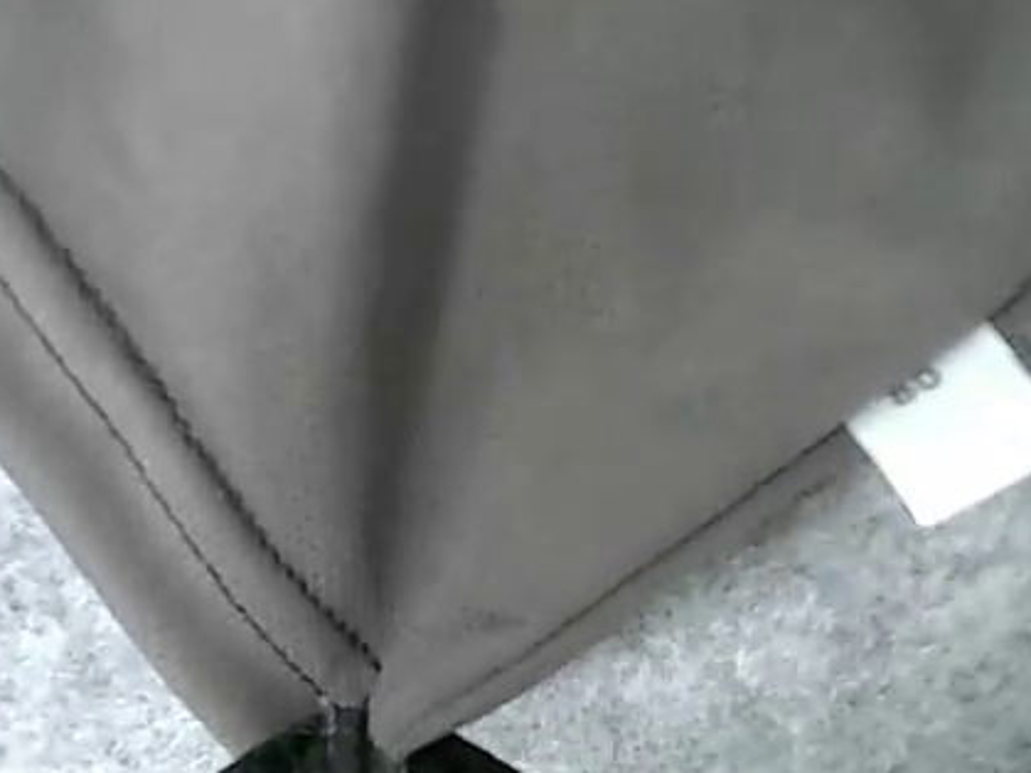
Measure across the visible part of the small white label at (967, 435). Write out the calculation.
Real size ~ 1.5 cm
Edges: (922, 372), (1005, 489)
Size in pixels = sqrt((1005 - 922)**2 + (489 - 372)**2) = 143 px
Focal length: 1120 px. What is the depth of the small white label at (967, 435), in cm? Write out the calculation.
Depth = focal length * real size / size in pixels = 1120 * 1.5 / 143 = 11.7 cm
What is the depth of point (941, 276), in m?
0.109
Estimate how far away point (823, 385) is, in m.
0.113
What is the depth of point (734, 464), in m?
0.117
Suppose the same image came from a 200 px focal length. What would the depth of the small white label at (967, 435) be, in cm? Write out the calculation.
Depth = focal length * real size / size in pixels = 200 * 1.5 / 143 = 2.1 cm
